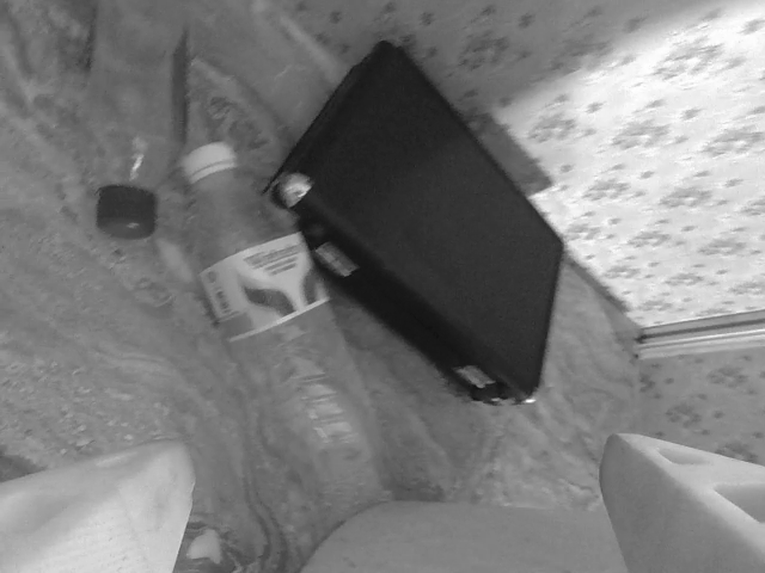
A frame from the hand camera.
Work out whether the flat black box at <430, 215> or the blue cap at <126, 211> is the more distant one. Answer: The flat black box.
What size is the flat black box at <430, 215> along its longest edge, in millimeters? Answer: Approximately 300 mm.
